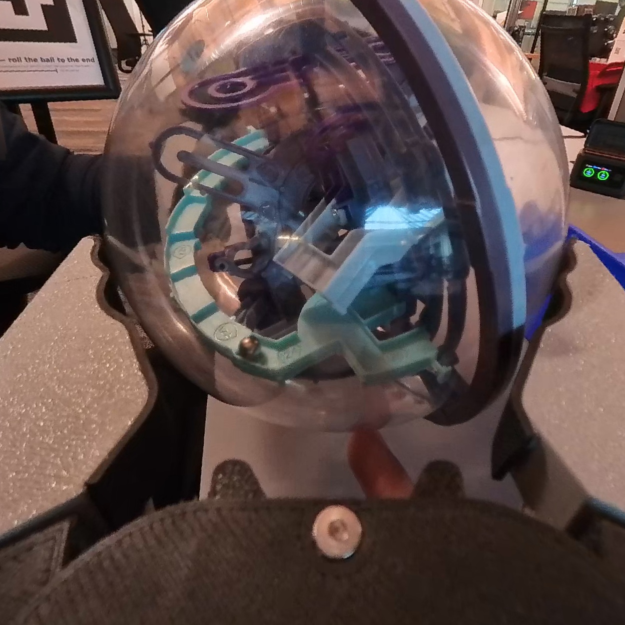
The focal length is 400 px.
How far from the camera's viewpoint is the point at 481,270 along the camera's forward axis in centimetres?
8.1

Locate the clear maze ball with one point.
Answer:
(333,191)

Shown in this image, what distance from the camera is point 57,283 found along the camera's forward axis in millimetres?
102

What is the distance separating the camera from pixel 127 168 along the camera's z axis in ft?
0.37

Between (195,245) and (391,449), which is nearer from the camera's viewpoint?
(195,245)

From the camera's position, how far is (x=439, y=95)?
71mm

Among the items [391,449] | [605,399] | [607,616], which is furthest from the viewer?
[391,449]

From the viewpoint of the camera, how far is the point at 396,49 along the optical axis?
7.4cm

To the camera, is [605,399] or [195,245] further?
[195,245]

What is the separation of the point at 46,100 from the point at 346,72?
78.6 cm

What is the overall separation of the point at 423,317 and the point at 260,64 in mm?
75

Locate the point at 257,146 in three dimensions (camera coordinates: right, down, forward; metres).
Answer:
(-0.014, -0.042, 0.097)

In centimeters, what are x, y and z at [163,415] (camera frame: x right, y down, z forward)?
(-2.7, 1.8, 7.9)

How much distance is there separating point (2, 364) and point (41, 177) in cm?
38.5

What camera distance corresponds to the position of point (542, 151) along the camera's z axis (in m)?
0.09

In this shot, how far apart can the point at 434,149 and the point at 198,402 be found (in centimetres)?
26.4

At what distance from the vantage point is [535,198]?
90 mm

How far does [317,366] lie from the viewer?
105 mm
